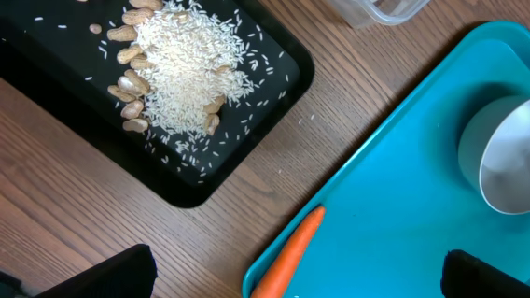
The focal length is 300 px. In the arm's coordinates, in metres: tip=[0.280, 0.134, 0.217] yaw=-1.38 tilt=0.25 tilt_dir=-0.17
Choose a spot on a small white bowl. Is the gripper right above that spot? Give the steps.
Small white bowl: pixel (521, 130)
Where the gripper would land: (278, 139)
Offset right in the image ≈ 0.262 m
Offset up in the image ≈ 0.011 m
Image right, in the arm's axes = (cos(yaw), sin(yaw)) = (cos(-1.38), sin(-1.38)) = (0.190, -0.982)
Image up, in the arm's axes = (-sin(yaw), cos(yaw)) = (0.982, 0.190)
Move = offset right × image right + offset up × image up = 0.262 × (0.190, -0.982) + 0.011 × (0.982, 0.190) = (0.061, -0.255) m
Target = tip + move = (0.280, 0.134) + (0.061, -0.255) = (0.341, -0.121) m
Distance to move = √(0.061² + (-0.255)²) = 0.262 m
Lined up (within 0.02 m)? 0.262 ≥ 0.02, so no
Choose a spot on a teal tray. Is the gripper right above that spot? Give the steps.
Teal tray: pixel (407, 213)
Where the gripper would land: (278, 139)
Offset right in the image ≈ 0.145 m
Offset up in the image ≈ -0.086 m
Image right, in the arm's axes = (cos(yaw), sin(yaw)) = (cos(-1.38), sin(-1.38)) = (0.190, -0.982)
Image up, in the arm's axes = (-sin(yaw), cos(yaw)) = (0.982, 0.190)
Move = offset right × image right + offset up × image up = 0.145 × (0.190, -0.982) + (-0.086) × (0.982, 0.190) = (-0.057, -0.159) m
Target = tip + move = (0.280, 0.134) + (-0.057, -0.159) = (0.223, -0.025) m
Distance to move = √((-0.057)² + (-0.159)²) = 0.169 m
Lined up (within 0.02 m)? 0.169 ≥ 0.02, so no
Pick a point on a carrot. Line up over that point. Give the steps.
Carrot: pixel (268, 292)
Where the gripper would land: (278, 139)
Offset right in the image ≈ -0.013 m
Offset up in the image ≈ -0.161 m
Image right, in the arm's axes = (cos(yaw), sin(yaw)) = (cos(-1.38), sin(-1.38)) = (0.190, -0.982)
Image up, in the arm's axes = (-sin(yaw), cos(yaw)) = (0.982, 0.190)
Move = offset right × image right + offset up × image up = -0.013 × (0.190, -0.982) + (-0.161) × (0.982, 0.190) = (-0.161, -0.018) m
Target = tip + move = (0.280, 0.134) + (-0.161, -0.018) = (0.119, 0.116) m
Distance to move = √((-0.161)² + (-0.018)²) = 0.162 m
Lined up before moving (within 0.02 m)? 0.162 ≥ 0.02, so no
